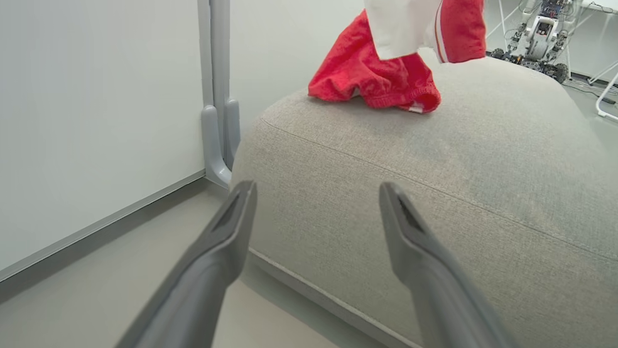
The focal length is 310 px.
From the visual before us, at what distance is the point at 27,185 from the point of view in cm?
44.3

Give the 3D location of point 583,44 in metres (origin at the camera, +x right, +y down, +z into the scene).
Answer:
(2.831, -1.334, 3.049)

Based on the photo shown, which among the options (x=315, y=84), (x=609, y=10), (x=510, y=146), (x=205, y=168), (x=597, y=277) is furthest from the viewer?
(x=609, y=10)

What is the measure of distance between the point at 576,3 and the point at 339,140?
330.9 cm

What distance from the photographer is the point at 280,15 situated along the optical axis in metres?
0.773

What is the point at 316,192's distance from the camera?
1.308 ft

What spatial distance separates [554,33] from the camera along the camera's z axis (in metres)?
2.483

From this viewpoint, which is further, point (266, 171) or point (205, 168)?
point (205, 168)

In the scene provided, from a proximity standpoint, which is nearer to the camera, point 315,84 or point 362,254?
point 362,254

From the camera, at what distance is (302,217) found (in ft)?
1.376

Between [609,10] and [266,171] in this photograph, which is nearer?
[266,171]

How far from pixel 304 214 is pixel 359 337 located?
0.896ft

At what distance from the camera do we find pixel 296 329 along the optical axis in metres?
0.528

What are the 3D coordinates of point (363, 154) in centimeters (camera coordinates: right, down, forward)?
(7.0, -2.5, 38.4)

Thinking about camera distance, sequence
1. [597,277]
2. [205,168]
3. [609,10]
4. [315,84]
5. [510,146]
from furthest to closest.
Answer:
[609,10] → [205,168] → [315,84] → [510,146] → [597,277]

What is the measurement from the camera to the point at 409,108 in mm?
445

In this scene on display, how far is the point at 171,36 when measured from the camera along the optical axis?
0.553 meters

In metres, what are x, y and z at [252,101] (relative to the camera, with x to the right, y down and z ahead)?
(-0.148, -0.193, 0.815)

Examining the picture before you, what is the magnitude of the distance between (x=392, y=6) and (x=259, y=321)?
51.1 cm

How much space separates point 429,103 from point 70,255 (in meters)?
0.701

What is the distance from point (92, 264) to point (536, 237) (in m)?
0.707

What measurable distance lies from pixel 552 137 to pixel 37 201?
78.1cm

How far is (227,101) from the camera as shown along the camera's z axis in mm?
732
